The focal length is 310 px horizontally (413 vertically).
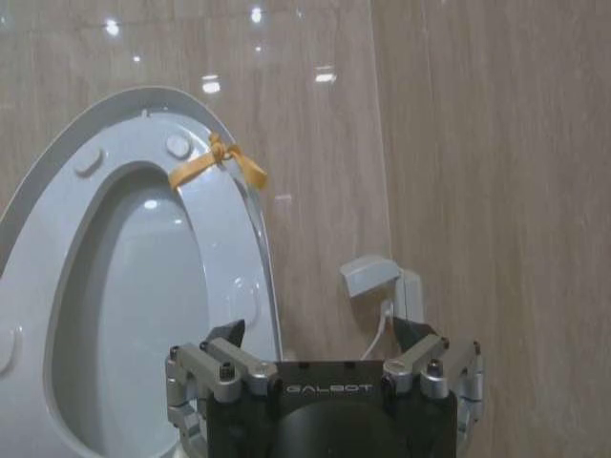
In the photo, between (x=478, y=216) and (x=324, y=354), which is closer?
(x=478, y=216)

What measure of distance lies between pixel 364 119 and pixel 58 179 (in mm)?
619

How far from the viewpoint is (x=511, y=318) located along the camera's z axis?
1.448 feet

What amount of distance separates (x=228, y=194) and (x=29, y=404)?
297 mm

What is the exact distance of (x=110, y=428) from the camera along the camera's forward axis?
1.340ft

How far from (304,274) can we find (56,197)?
1.553 ft

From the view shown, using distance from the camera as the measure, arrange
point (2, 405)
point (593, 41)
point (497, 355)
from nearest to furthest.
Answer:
point (593, 41), point (2, 405), point (497, 355)

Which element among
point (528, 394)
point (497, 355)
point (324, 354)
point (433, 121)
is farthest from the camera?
point (324, 354)

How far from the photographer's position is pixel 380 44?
0.787 meters

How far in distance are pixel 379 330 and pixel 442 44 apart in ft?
1.509

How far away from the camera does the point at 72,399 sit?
1.286 ft

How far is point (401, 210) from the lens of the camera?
0.756 metres

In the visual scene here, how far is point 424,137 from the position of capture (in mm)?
649

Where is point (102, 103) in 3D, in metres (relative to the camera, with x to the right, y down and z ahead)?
(-0.326, -0.155, 0.486)

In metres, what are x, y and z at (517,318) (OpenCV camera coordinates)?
(0.294, 0.089, 0.429)

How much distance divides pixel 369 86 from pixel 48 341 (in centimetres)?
73.2

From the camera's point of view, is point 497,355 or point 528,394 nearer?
point 528,394

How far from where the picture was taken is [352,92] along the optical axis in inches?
30.52

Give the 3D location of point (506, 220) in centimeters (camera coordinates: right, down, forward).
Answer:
(28.2, -1.4, 43.6)

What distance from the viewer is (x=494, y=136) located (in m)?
0.445

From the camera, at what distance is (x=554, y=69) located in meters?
0.342

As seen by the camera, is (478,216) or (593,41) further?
(478,216)

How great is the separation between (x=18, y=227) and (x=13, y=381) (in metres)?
0.163
